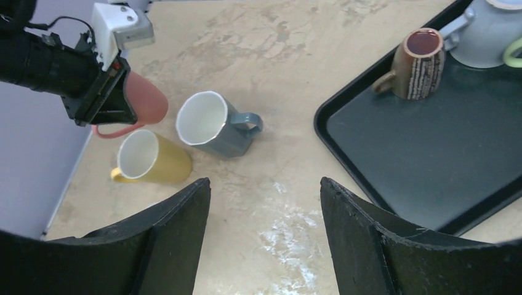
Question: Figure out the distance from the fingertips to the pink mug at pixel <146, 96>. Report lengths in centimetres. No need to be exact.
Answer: 34 centimeters.

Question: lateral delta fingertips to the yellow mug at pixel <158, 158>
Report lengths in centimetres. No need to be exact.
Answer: Left 16 centimeters.

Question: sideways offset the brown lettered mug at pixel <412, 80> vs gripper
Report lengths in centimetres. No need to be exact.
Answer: Right 19 centimeters.

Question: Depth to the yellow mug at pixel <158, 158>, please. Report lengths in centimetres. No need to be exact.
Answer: 40 centimeters.

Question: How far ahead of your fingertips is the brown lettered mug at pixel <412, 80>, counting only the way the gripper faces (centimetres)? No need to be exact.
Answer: 22 centimeters.

